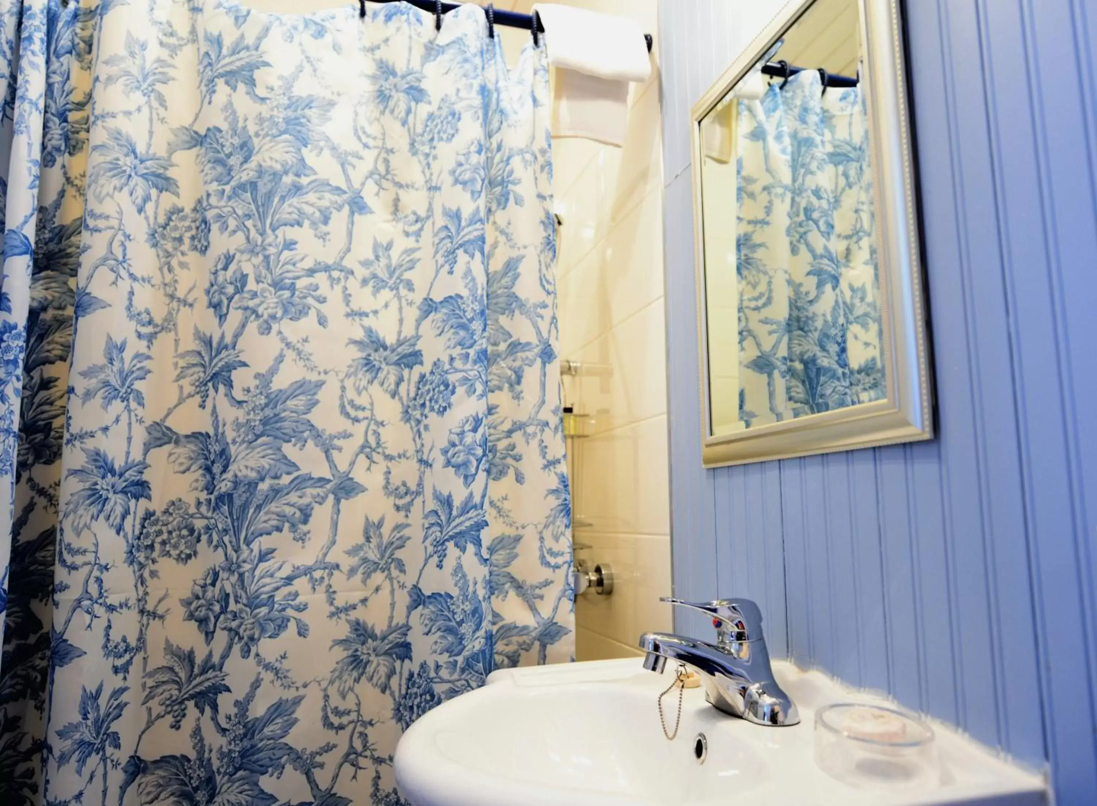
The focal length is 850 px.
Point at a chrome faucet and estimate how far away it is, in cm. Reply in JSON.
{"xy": [727, 661], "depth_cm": 73.5}
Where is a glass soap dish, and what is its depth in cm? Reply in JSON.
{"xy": [875, 747], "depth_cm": 57.9}
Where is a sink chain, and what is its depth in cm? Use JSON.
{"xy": [681, 693], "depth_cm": 79.9}
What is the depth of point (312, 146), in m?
1.09
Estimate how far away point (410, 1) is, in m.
1.15
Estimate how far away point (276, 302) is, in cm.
105.2
